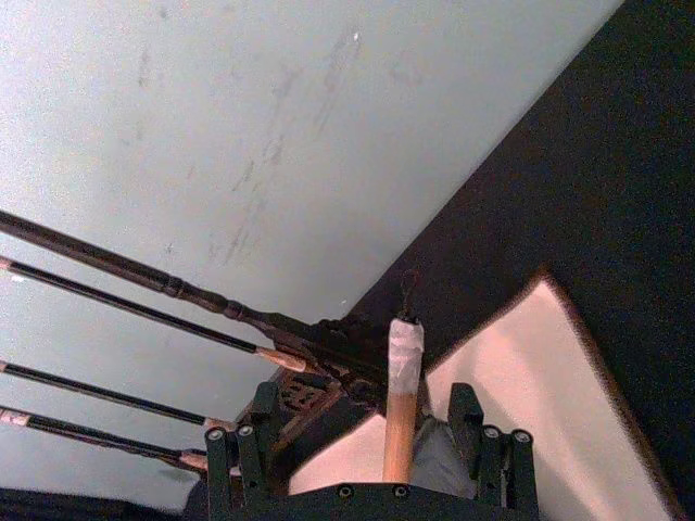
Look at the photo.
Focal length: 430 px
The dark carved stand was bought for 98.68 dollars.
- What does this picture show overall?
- A black gripper reaches toward an upright wooden stick with a pale wrapped top and a small loop, beside brush-like rods hanging from a dark carved stand.
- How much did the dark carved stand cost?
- 98.68 dollars
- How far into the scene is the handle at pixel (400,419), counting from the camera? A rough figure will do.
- In this image, the depth of the handle at pixel (400,419) is roughly 19 cm.
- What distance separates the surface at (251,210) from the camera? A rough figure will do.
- In this image, the depth of the surface at (251,210) is roughly 43 cm.
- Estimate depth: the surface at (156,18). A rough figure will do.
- The depth of the surface at (156,18) is 31 cm.
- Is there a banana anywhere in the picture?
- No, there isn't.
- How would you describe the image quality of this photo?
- It is grainy and somewhat soft, with dark areas lacking detail.
